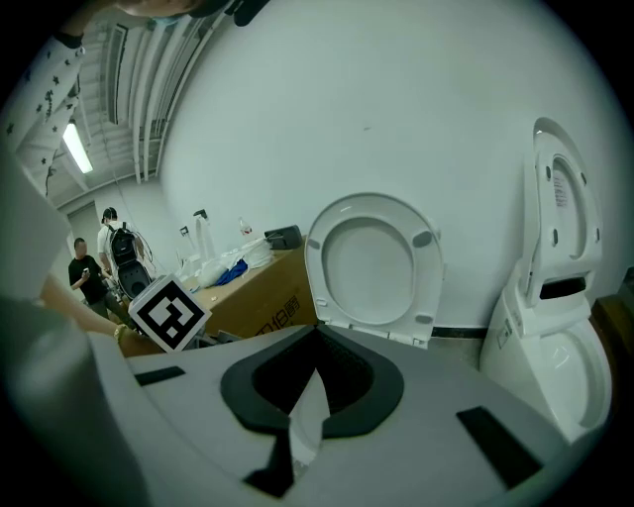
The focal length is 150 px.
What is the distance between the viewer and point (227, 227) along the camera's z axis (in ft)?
3.872

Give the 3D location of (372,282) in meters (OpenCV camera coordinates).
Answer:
(0.148, 0.080, 0.369)

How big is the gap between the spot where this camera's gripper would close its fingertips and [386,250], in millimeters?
283

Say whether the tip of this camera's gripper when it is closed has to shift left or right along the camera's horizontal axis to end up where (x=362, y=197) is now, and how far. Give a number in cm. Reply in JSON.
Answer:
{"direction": "right", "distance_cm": 10.8}

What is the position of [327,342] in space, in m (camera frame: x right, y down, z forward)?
(0.008, 0.060, 0.090)

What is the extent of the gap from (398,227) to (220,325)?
1.798ft

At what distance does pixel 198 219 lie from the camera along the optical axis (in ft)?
3.221

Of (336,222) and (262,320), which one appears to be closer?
(336,222)

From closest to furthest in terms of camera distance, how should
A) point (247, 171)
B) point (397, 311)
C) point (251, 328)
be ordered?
point (397, 311) → point (251, 328) → point (247, 171)

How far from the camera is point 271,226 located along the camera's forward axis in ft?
2.897

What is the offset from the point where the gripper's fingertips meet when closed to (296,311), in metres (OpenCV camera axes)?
(-0.084, 0.230, 0.572)

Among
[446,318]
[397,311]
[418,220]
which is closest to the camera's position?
[418,220]

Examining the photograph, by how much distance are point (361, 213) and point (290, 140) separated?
0.573m

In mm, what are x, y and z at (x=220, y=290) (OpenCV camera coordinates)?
(-349, 142, 484)

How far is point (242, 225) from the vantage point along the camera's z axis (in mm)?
889

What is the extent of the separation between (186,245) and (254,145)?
8.436ft

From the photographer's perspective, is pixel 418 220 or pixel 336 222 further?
pixel 336 222

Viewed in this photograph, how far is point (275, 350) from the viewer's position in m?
0.070

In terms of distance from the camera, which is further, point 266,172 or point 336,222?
point 266,172

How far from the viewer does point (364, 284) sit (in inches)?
15.19

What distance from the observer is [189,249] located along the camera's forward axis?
7.293ft

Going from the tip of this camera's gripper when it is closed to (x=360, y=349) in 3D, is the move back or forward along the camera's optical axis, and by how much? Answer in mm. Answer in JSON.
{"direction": "back", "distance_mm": 36}

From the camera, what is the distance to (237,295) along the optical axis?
1.453 feet

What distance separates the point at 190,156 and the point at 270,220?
1.362m

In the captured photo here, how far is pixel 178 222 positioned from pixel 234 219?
2.185m

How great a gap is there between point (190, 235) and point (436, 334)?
304.3 centimetres

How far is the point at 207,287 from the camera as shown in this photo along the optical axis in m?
0.552
